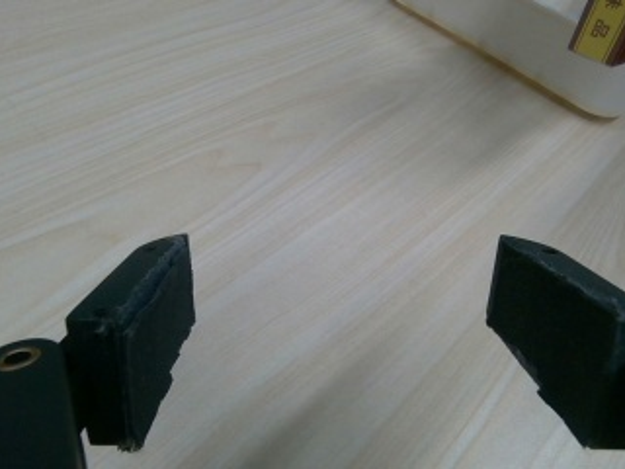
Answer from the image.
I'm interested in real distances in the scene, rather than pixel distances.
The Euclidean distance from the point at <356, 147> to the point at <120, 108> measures 13.9 cm.
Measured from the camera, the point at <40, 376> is 6.0 cm away.
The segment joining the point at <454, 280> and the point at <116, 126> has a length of 19.7 cm.
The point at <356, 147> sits 24.7 cm from the camera.
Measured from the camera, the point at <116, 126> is 23.5 cm away.
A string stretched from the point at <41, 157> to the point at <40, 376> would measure 19.3 cm.
